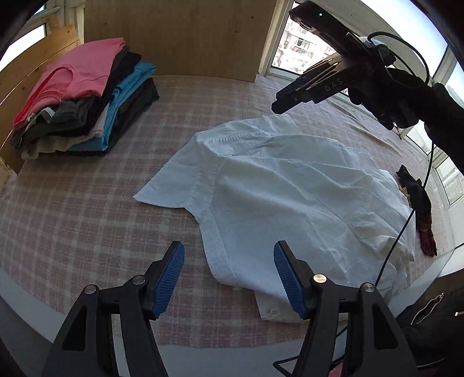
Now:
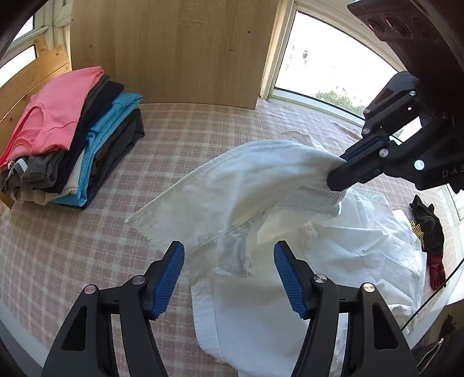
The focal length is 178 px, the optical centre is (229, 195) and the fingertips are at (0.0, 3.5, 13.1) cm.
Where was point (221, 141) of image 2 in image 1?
[228, 103]
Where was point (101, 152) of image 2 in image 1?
[123, 106]
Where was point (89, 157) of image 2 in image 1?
[114, 108]
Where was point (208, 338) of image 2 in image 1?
[221, 266]
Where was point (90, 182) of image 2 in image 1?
[112, 132]
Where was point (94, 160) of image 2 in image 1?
[118, 112]
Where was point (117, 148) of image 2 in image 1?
[136, 106]
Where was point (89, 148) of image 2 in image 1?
[114, 101]
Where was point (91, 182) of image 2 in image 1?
[112, 132]
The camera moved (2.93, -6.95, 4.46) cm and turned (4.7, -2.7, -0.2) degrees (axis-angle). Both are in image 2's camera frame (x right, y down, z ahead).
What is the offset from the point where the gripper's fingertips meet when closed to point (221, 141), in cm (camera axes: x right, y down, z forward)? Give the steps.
Match in image 1: (228, 103)
Lens distortion: too large to triangulate
Estimated depth ≈ 33.0 cm
Right of the camera ≈ -1.5 cm
Down from the camera ≈ -10.5 cm
Offset = (right, down, depth) − fingertips = (-1.5, -10.5, 33.0) − (0.0, 3.5, 13.1) = (-1.5, -14.0, 19.9) cm
Between the fingers? no
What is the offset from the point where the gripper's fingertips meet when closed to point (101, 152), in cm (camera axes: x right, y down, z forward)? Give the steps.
Match in image 1: (123, 106)
Lens distortion: too large to triangulate
Estimated depth ≈ 22.7 cm
Right of the camera ≈ -20.8 cm
Down from the camera ≈ -7.0 cm
Offset = (right, down, depth) − fingertips = (-20.8, -7.0, 22.7) − (0.0, 3.5, 13.1) = (-20.8, -10.5, 9.6) cm
Between the fingers? no
